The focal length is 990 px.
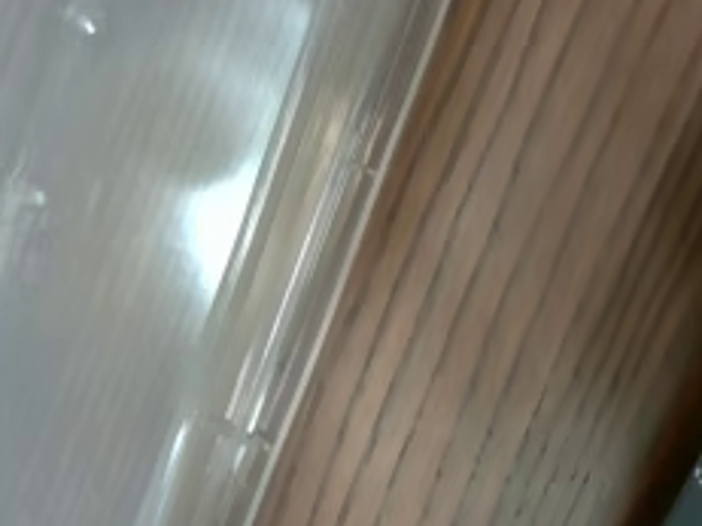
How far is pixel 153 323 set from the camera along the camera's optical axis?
29.2cm

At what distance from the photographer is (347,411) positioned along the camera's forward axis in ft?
0.94

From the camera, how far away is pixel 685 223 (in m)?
0.26

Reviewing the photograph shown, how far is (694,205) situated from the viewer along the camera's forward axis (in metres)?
0.26

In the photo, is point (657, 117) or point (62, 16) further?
point (62, 16)

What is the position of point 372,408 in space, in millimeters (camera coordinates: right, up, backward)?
(7, -42, -284)

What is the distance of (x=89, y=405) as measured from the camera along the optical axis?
29.8 cm

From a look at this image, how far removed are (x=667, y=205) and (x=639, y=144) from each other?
0.02 m

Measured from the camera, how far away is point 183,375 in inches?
11.43

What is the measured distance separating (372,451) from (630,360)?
7.8cm

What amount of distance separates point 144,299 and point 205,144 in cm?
4.8

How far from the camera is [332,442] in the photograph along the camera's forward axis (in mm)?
287

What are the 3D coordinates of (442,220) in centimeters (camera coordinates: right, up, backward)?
(2.6, 1.2, -27.5)

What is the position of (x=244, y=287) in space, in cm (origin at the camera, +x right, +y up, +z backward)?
(-3.0, -0.7, -28.5)

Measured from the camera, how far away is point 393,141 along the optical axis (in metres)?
0.28

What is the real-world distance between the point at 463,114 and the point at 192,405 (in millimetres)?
114

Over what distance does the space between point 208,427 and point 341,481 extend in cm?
4.2

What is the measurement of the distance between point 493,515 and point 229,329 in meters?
0.09

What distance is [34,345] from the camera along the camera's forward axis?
30.0 cm

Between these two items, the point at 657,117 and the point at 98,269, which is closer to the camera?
the point at 657,117

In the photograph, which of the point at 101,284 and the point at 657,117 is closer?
the point at 657,117
